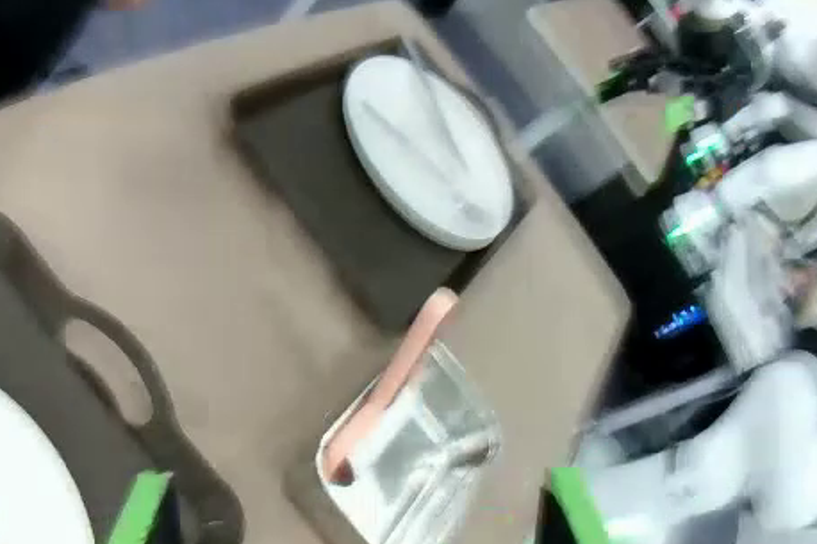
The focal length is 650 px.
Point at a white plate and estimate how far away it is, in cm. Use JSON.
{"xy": [455, 198], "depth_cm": 75.6}
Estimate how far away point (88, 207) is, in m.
0.458
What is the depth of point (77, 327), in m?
0.417
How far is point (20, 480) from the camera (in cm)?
33.5
